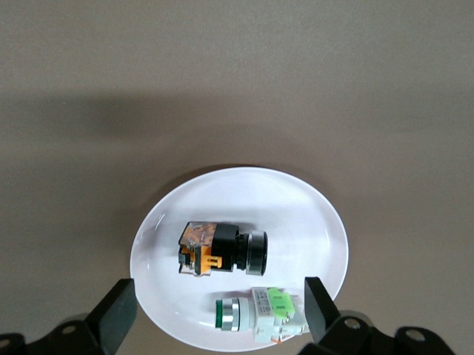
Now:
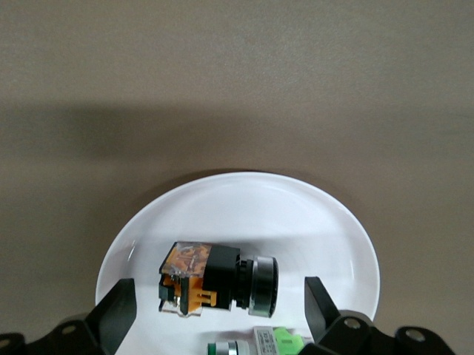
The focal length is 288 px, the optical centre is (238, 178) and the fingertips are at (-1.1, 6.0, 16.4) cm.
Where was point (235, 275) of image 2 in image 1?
[235, 245]
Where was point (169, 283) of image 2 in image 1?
[186, 252]
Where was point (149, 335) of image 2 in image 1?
[170, 295]
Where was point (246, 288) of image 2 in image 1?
[244, 253]
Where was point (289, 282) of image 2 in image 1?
[277, 248]
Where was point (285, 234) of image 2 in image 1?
[273, 212]
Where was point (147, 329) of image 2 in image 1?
[168, 290]
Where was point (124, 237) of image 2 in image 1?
[150, 218]
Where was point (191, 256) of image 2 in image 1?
[201, 231]
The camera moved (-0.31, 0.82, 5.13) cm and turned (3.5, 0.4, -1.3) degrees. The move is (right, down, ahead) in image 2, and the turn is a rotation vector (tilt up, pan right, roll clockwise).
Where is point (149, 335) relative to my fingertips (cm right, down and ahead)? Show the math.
Match in image 1: (170, 295)
Lens distortion: small, but the shift is too small to rely on once the turn is undone
Estimated depth ≈ 20.1 cm
Right of the camera ≈ -6.3 cm
Down from the camera ≈ 11.1 cm
From the fingertips = (right, down, depth) - fingertips = (-6.3, 11.1, 20.1) - (-1.1, 6.0, 16.4) = (-5.2, 5.1, 3.7) cm
Between the fingers? no
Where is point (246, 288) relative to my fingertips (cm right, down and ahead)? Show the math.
Match in image 1: (244, 253)
Lens distortion: small
With the camera's turn undone = (244, 253) rotated by (-3.5, -0.4, 1.3) degrees = (240, 272)
Shift in y = 272 - 288 = -16 px
Pixels from centre = 272 - 178 = 94 px
Depth = (focal length * move down - pixels from centre * move ahead) / shift = (288 * 0.82 - 94 * 5.13) / (-16) = (236.16 - 482.22) / (-16) = -246.06 / (-16) = 15.4 cm
Right of the camera = (x - centre x) * depth / focal length = (246 - 238) * 15.4 / 288 = 0.4 cm
Down from the camera = (y - centre y) * depth / focal length = (288 - 178) * 15.4 / 288 = 5.9 cm
From the fingertips = (right, down, depth) - fingertips = (0.4, 5.9, 15.4) - (-1.1, 6.0, 16.4) = (1.5, -0.1, -1.0) cm
Between the fingers? yes
